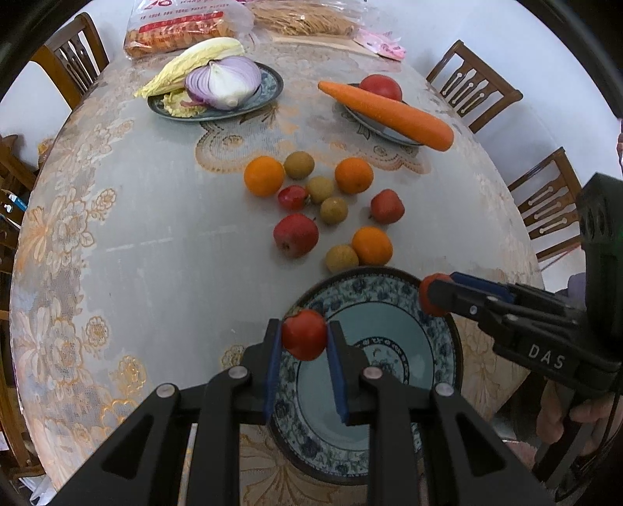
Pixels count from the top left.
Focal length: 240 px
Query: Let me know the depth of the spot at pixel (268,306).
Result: ~17.3 cm
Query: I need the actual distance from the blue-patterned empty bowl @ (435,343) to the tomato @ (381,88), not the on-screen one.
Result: ~31.8 cm
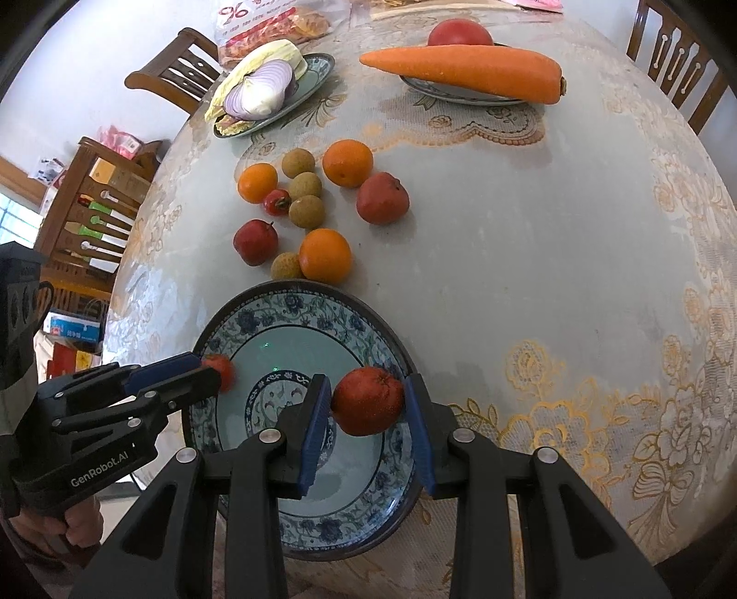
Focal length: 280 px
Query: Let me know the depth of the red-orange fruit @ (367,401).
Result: ~10.6 cm
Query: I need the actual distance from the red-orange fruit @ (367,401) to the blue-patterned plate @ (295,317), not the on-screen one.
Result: ~8.5 cm
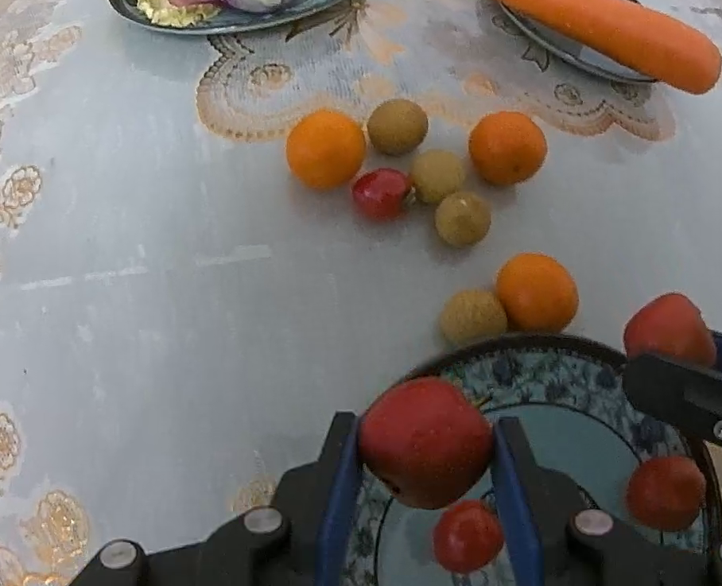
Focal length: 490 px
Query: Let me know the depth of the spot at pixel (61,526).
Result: ~15.2 cm
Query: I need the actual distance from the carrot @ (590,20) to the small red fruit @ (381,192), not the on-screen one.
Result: ~17.5 cm
